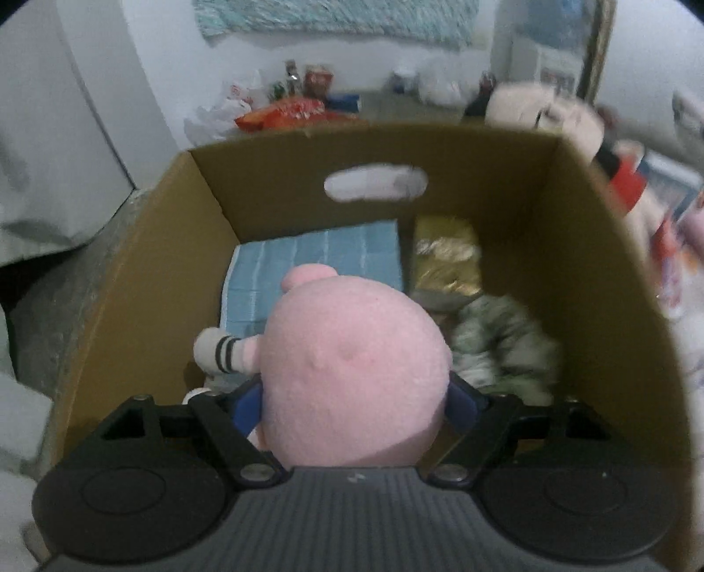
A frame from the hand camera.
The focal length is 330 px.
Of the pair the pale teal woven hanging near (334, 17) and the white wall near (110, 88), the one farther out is the pale teal woven hanging.
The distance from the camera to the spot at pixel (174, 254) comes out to 0.199 m.
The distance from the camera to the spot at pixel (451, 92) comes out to 1.283 m.
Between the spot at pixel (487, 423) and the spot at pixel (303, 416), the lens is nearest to the spot at pixel (487, 423).
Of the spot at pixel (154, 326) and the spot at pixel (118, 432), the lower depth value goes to the spot at pixel (118, 432).
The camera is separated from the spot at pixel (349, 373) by 0.109 m.
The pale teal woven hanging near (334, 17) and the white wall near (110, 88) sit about 1.011 m from each other.
